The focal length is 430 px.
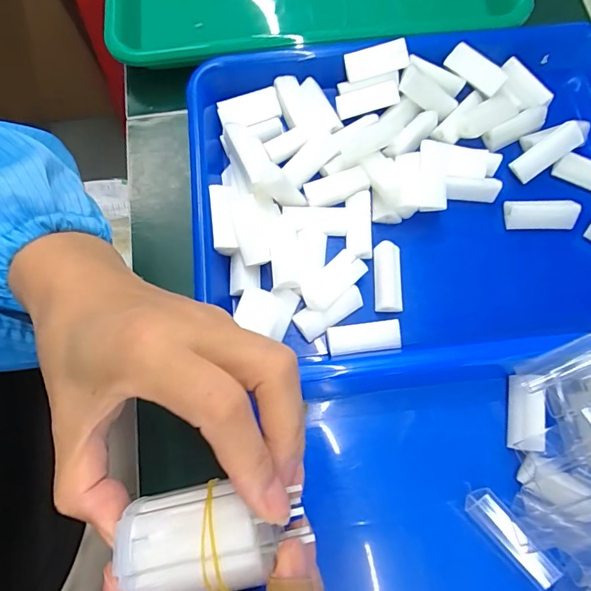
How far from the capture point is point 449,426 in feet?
0.905

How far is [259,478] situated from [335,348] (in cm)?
13.1

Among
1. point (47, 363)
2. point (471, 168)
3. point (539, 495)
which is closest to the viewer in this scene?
point (47, 363)

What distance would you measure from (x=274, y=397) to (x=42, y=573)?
227 millimetres

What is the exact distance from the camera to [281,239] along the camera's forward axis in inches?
11.40

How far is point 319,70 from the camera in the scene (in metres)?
0.334

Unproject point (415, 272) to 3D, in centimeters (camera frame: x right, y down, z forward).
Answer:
(8.4, -1.6, 30.2)

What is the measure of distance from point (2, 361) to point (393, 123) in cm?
29.3

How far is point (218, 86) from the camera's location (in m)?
0.327

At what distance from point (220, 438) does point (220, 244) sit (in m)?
0.161

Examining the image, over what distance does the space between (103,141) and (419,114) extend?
1246 millimetres

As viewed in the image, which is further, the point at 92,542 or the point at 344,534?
the point at 92,542

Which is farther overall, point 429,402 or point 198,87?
point 198,87

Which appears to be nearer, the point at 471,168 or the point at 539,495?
the point at 539,495

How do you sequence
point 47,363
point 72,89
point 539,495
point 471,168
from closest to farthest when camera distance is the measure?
point 47,363
point 539,495
point 471,168
point 72,89

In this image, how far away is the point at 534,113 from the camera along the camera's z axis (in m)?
0.322

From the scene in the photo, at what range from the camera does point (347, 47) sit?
32.5cm

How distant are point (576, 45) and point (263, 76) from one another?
0.242 meters

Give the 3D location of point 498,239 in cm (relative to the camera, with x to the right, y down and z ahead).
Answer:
(14.6, -4.0, 31.0)

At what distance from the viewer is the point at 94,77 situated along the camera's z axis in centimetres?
110.8

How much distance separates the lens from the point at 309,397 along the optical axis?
0.269 metres

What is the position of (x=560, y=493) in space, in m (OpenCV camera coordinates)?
(0.154, 0.115, 0.250)

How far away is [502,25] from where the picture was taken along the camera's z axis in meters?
0.333
